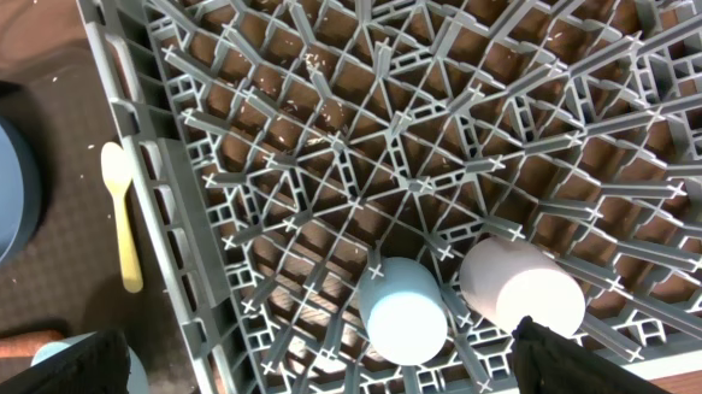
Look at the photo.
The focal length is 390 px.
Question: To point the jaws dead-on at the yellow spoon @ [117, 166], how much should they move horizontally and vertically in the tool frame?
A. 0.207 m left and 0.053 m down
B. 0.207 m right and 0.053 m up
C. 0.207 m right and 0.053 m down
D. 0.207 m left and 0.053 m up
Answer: A

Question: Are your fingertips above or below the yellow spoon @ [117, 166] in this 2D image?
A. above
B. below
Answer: B

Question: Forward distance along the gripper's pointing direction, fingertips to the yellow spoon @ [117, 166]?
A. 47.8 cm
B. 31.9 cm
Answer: B

